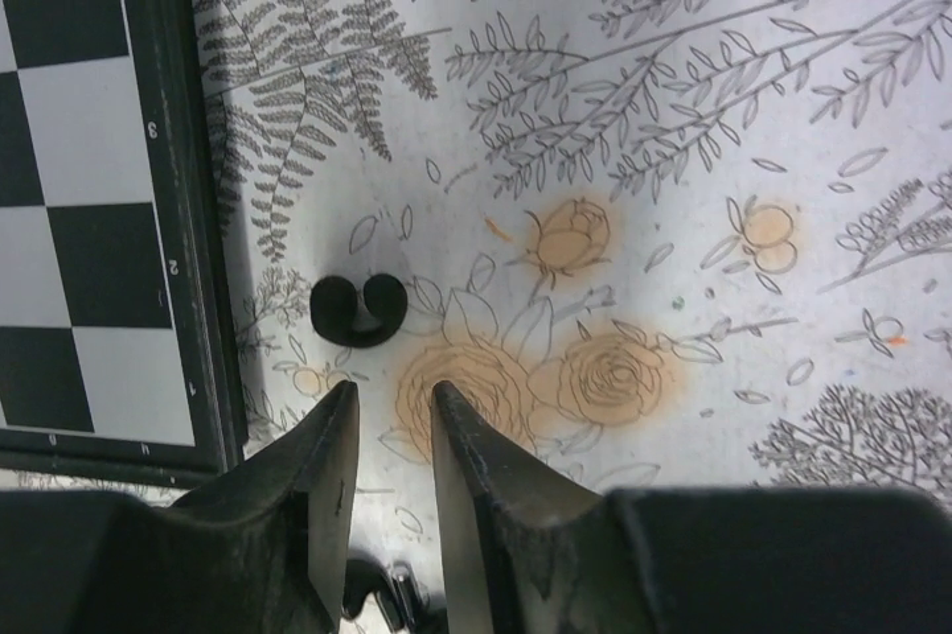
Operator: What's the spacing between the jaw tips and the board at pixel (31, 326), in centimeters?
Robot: 11.4
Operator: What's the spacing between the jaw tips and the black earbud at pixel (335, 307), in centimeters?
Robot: 2.9
